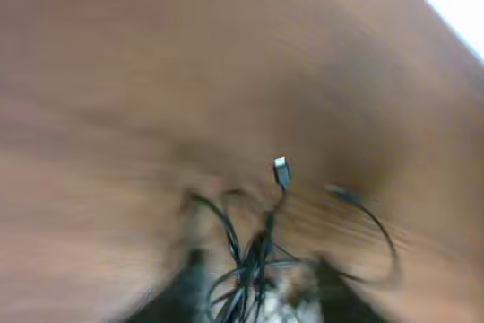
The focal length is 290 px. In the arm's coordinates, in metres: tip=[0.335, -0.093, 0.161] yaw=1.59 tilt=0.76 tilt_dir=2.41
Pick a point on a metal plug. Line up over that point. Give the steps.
Metal plug: pixel (281, 169)
Going straight down, the gripper lands at: (151, 213)
Gap right in the image: about 0.134 m
Gap up in the image: about 0.041 m
Image right, in the arm's axes = (cos(yaw), sin(yaw)) = (cos(1.59), sin(1.59)) = (-0.019, 1.000)
Image up, in the arm's axes = (-sin(yaw), cos(yaw)) = (-1.000, -0.019)
Move = gap right * image right + gap up * image up = 0.134 * (-0.019, 1.000) + 0.041 * (-1.000, -0.019) = (-0.044, 0.133) m
Target = tip + move = (0.335, -0.093) + (-0.044, 0.133) = (0.291, 0.040) m
Distance to move = sqrt((-0.044)^2 + 0.133^2) = 0.140 m
Lined up before moving (within 0.02 m)? 0.140 >= 0.02, so no
